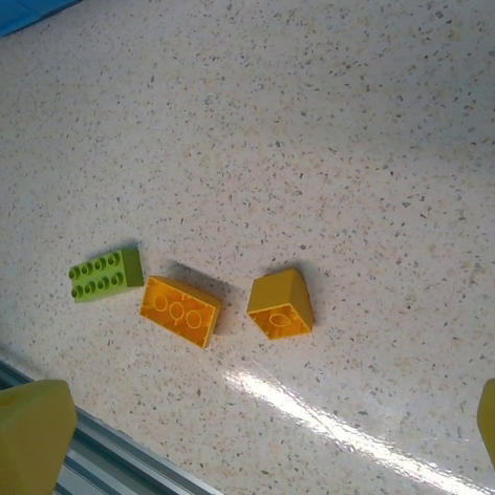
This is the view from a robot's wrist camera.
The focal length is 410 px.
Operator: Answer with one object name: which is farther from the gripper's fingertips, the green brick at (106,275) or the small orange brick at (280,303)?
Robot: the green brick
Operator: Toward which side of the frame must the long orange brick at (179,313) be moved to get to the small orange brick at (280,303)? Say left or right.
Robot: right
